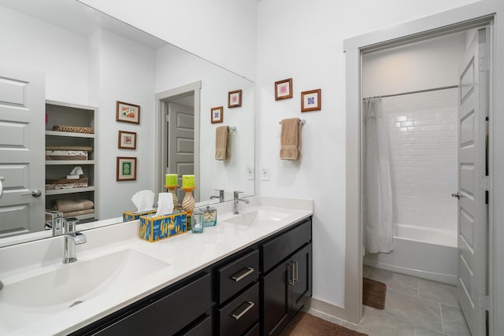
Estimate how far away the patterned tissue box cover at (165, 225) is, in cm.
125.2
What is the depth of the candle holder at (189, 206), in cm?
148.2
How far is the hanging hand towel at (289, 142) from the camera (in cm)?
195.4
